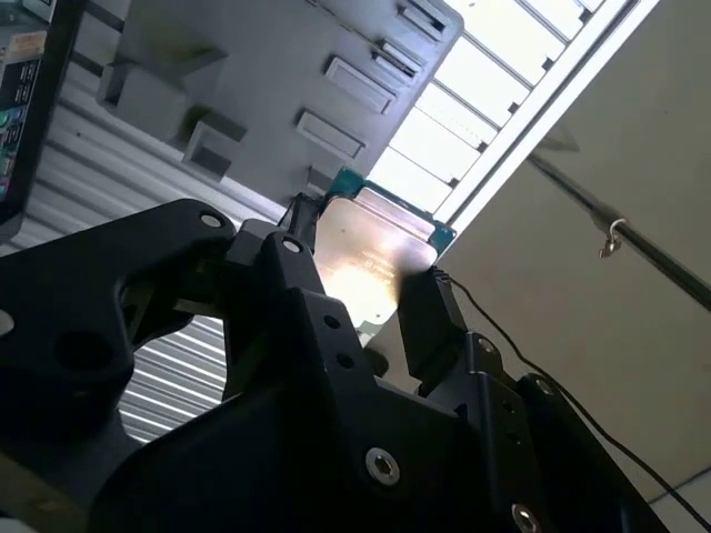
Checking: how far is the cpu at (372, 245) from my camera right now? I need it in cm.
14.4 cm
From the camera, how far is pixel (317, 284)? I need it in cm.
9.9 cm
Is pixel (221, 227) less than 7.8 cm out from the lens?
No
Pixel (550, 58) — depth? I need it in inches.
13.8 in
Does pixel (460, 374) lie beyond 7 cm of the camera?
Yes
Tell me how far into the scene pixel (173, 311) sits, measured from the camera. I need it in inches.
3.8 in
